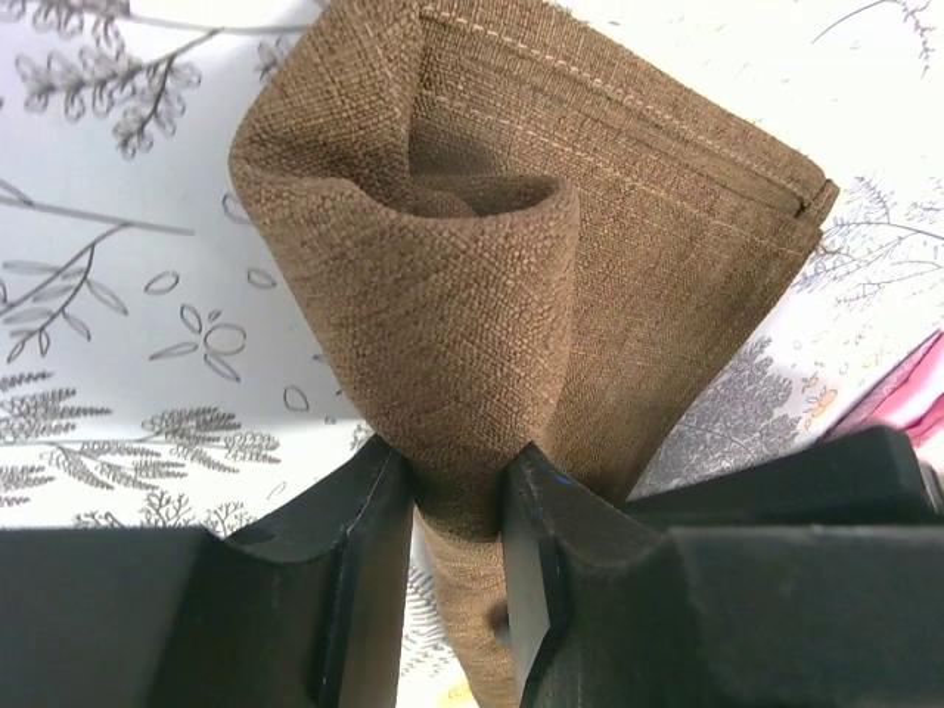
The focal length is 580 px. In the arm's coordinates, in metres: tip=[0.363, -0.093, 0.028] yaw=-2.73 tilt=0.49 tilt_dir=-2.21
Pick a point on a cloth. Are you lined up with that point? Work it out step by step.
Cloth: pixel (528, 239)
Going straight down, the gripper lands at: (435, 399)
Offset right in the image ≈ 0.004 m
Offset up in the image ≈ 0.062 m
Image right, in the arm's axes = (cos(yaw), sin(yaw)) = (cos(-2.73), sin(-2.73)) = (-0.916, -0.400)
Image up, in the arm's axes = (-sin(yaw), cos(yaw)) = (0.400, -0.916)
Move = offset right * image right + offset up * image up = 0.004 * (-0.916, -0.400) + 0.062 * (0.400, -0.916) = (0.021, -0.058) m
Target = tip + move = (0.363, -0.093) + (0.021, -0.058) = (0.384, -0.151) m
Distance to move = sqrt(0.021^2 + (-0.058)^2) = 0.062 m
Lined up (within 0.02 m)? 0.062 >= 0.02, so no
